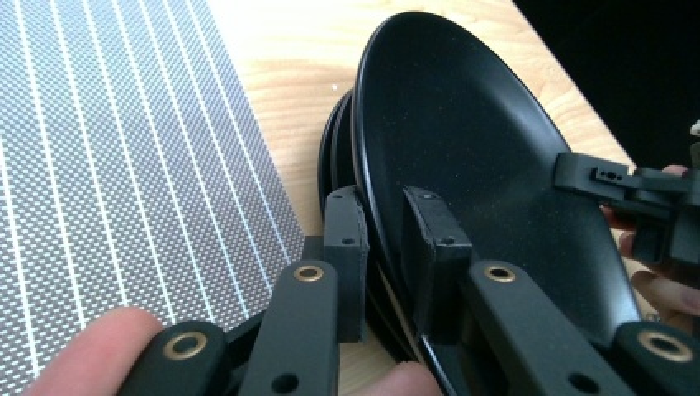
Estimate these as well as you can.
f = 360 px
depth from camera for the surface at (35,347)
(Unit: mm) No need to be exact. Leave out the unit. -> 108
I need the actual distance from the surface at (591,50) to the top plate at (481,165), not the on-screen one. (Unit: mm) No need to be exact. Leave out the unit. -> 1072
In this picture, how far from the camera is the top plate at (481,165) in mm? No need to be exact. Leave out the unit. -> 211
What is the direct line distance between the surface at (695,246) and the surface at (383,117) in mm? No need to be exact. Leave out the unit. -> 194
